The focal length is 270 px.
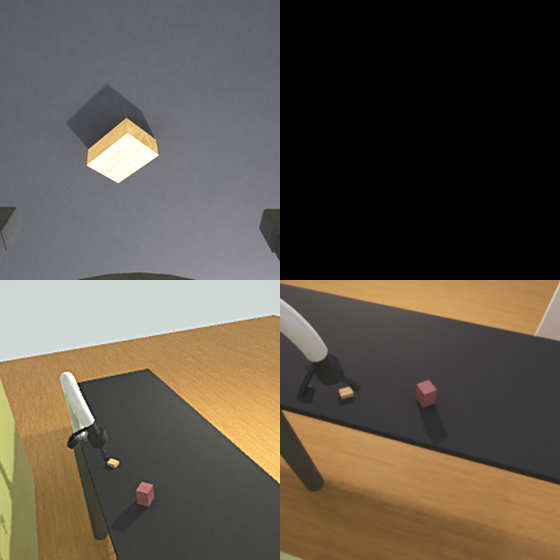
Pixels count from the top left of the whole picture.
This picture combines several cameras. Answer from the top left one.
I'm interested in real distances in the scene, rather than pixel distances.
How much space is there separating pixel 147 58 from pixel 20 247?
237 mm

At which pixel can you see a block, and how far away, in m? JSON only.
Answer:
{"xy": [122, 151], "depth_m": 0.169}

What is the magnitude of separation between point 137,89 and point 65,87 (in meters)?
0.041

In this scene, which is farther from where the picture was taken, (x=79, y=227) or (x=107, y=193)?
(x=79, y=227)

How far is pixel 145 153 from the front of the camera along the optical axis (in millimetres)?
172

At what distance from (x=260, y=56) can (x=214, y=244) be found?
224mm

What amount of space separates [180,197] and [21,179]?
13.0 cm

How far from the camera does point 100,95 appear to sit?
157 millimetres

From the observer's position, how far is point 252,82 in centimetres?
15.9

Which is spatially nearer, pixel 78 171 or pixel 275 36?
pixel 275 36

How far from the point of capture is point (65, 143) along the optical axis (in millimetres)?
180

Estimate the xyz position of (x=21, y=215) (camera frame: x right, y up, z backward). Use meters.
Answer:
(-0.103, -0.066, -0.235)

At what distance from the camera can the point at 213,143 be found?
7.52 inches

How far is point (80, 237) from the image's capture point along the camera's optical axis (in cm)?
26.9

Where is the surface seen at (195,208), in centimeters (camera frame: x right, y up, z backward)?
(5.1, -6.3, -24.8)

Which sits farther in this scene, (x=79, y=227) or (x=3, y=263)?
(x=3, y=263)

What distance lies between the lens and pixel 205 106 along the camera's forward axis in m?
0.169

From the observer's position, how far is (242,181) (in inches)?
8.85
